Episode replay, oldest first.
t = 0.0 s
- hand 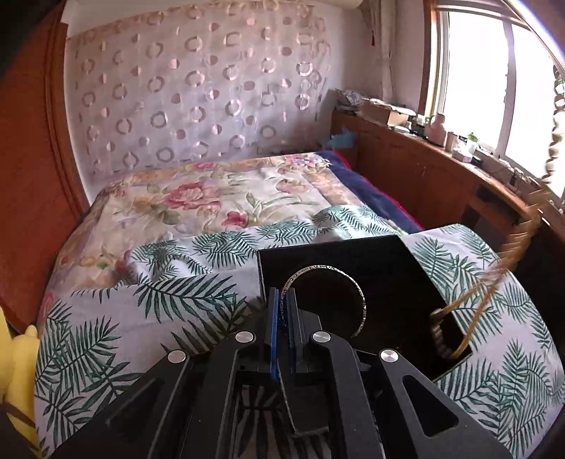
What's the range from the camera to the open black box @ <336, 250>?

6.7 in

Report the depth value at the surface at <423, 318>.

5.4 in

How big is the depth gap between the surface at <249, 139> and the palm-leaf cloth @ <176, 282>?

62.0 in

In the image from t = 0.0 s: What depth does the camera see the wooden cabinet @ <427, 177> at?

44.0 in

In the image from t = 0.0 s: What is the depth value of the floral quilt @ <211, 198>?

34.2 in

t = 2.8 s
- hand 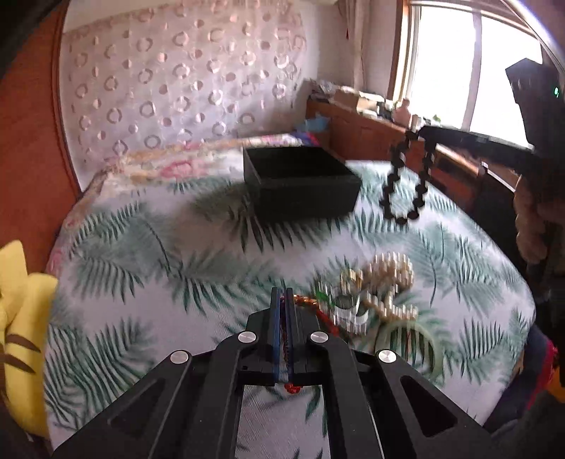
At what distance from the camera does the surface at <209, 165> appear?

40.3 in

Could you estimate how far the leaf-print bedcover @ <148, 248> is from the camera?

8.3 in

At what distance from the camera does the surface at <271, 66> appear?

61.4 in

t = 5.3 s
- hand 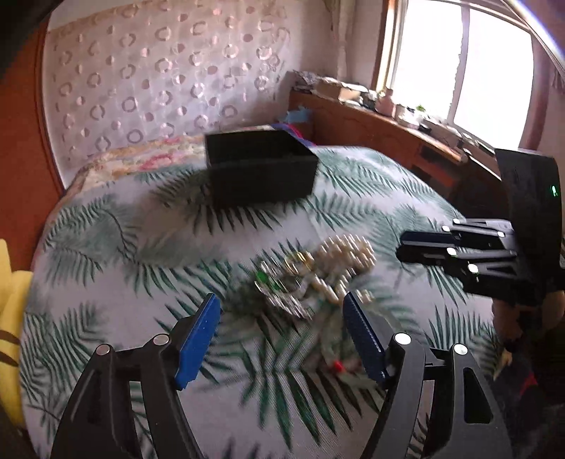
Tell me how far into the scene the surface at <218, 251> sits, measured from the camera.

7.8 in

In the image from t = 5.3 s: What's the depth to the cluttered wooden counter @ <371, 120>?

50.3 in

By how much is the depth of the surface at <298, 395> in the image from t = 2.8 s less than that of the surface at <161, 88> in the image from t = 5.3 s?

47.1 in

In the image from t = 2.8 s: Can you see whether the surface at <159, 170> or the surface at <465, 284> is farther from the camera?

the surface at <159, 170>

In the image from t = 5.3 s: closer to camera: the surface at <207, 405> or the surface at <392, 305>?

the surface at <207, 405>

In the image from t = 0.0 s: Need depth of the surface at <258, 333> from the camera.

3.2 in

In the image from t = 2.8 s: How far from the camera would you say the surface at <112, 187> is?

30.3 in

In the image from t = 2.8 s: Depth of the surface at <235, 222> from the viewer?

10.0 in

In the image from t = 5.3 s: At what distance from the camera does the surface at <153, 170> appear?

12.0 in

